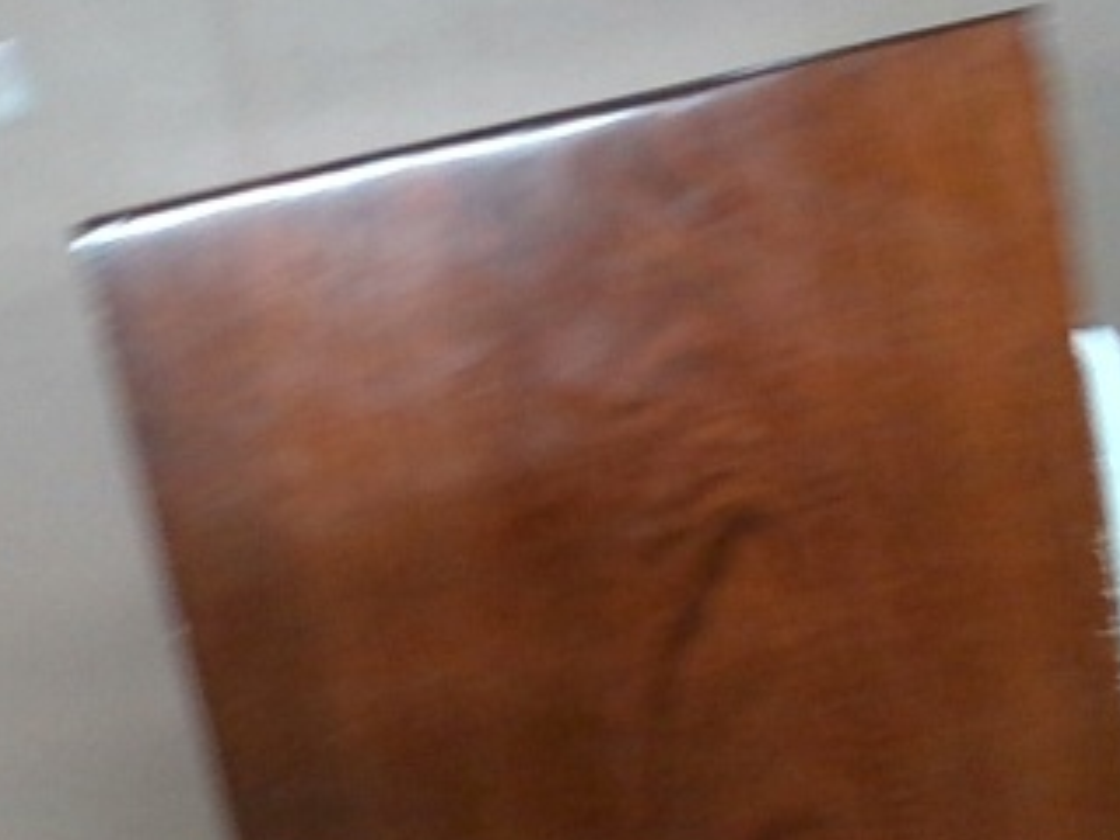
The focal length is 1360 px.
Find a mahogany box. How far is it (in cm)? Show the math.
Position in the image: (631, 719)
Endpoints: (227, 793), (1106, 588)
Size in pixels = sqrt((1106 - 227)^2 + (793 - 588)^2) = 903 px
True size: about 24.8 cm
Distance from the camera = focal length * true size / size in pixels = 1360 * 24.8 / 903 = 37.4 cm
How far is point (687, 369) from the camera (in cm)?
36.1
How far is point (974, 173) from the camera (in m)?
0.35
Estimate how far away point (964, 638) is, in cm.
37.1
